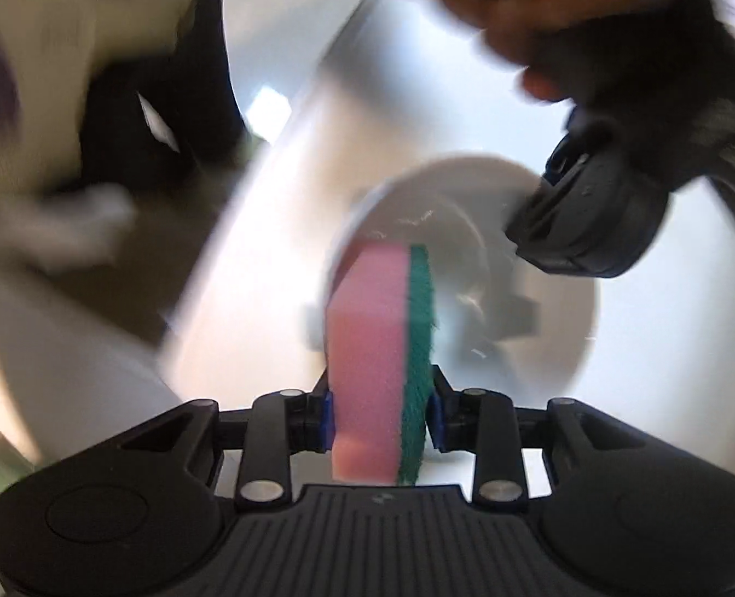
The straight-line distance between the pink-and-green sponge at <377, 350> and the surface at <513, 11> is 10.6 centimeters.
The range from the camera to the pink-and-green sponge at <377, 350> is 11.1 centimeters.
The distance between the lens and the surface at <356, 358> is 11.2 centimeters.
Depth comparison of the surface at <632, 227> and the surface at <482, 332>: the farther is the surface at <482, 332>.
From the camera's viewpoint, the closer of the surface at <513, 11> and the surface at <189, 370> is the surface at <513, 11>.
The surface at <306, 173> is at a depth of 24.3 centimeters.
